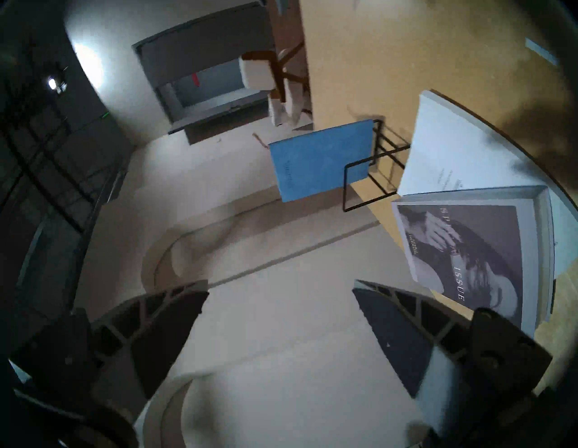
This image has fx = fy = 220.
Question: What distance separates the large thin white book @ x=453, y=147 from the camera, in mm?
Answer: 273 mm

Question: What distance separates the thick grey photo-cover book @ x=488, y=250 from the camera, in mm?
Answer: 223 mm

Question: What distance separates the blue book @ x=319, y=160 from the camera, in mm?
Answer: 453 mm

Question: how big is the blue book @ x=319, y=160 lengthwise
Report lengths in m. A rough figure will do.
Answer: 0.22 m

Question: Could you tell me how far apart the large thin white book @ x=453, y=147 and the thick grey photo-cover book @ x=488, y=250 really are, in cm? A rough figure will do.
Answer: 15 cm

